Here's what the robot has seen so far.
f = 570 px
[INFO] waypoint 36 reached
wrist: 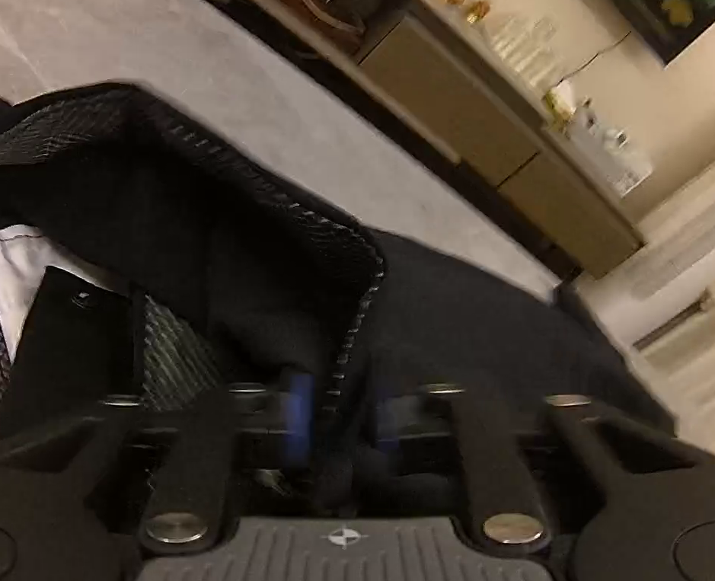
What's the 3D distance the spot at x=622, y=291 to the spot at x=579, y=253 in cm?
Roughly 30 centimeters
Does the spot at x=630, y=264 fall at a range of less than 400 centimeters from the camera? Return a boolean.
True
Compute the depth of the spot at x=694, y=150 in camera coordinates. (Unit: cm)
Roughly 207 centimeters
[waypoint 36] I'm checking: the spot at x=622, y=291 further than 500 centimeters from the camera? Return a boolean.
False
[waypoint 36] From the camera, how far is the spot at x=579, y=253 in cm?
Roughly 193 centimeters
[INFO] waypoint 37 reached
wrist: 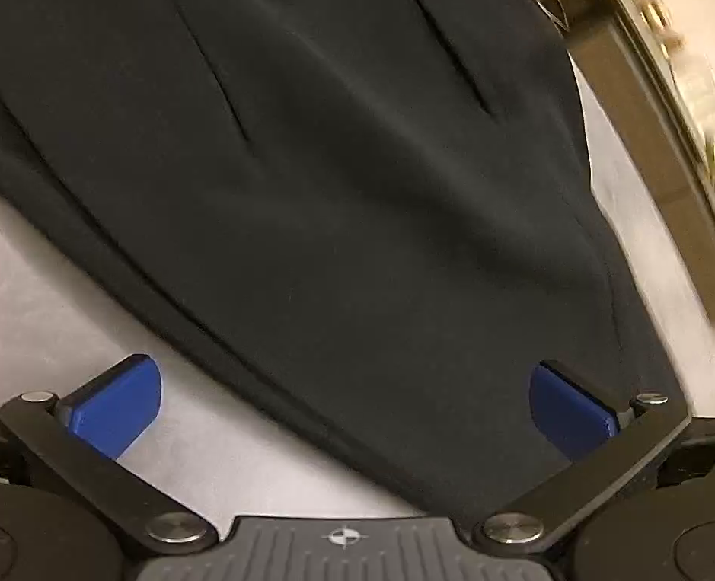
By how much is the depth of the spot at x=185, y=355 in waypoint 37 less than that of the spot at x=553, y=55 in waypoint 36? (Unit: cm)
149 centimeters
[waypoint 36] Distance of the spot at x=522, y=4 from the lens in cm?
Roughly 170 centimeters
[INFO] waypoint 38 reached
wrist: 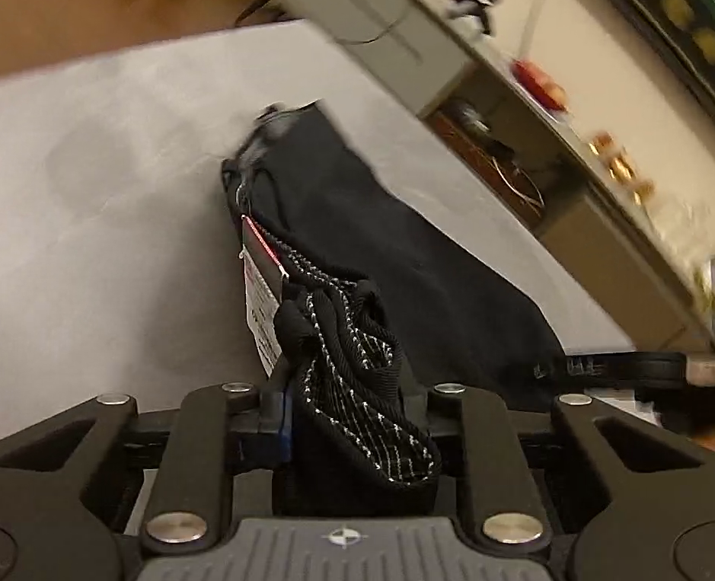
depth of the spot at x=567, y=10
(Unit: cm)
Roughly 167 centimeters
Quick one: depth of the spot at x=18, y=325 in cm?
Roughly 20 centimeters
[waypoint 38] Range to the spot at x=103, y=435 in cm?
Roughly 8 centimeters
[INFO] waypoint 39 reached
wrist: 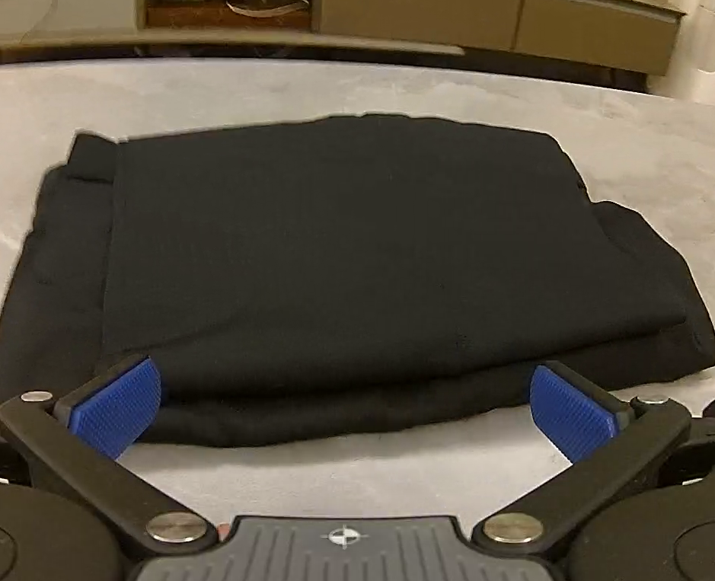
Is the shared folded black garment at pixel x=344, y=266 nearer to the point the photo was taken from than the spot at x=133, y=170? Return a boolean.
True
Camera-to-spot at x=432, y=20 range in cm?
Roughly 149 centimeters
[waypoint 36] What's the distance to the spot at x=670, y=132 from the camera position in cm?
Roughly 201 centimeters
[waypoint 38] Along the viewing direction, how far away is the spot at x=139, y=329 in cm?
Roughly 24 centimeters
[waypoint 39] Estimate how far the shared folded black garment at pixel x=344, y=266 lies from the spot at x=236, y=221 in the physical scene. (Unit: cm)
Roughly 7 centimeters
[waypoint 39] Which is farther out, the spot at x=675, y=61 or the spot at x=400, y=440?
The spot at x=675, y=61
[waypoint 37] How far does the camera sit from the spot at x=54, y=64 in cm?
Roughly 16 centimeters
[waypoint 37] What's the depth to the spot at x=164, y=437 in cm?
Roughly 17 centimeters
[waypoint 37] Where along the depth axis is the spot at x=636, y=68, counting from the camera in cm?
Roughly 147 centimeters
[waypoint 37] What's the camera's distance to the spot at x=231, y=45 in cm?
Roughly 20 centimeters
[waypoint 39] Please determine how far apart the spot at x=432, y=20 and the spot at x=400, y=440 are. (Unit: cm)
Roughly 150 centimeters
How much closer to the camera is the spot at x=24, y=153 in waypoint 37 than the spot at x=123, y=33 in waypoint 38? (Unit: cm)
116 centimeters
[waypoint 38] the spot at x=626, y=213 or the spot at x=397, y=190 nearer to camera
The spot at x=397, y=190
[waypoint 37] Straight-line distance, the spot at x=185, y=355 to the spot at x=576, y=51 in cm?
Roughly 167 centimeters
